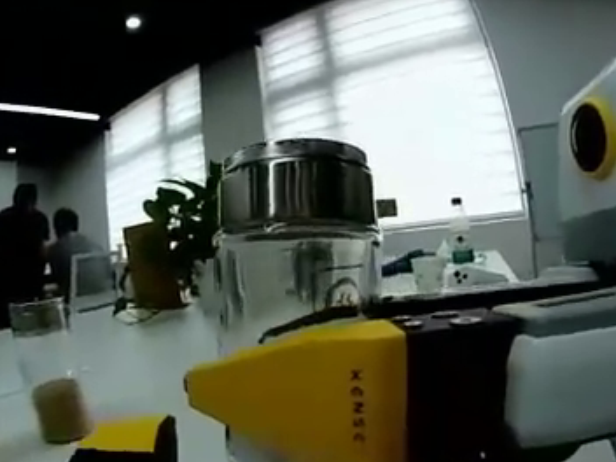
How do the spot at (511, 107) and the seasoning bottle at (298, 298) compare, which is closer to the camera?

The seasoning bottle at (298, 298).

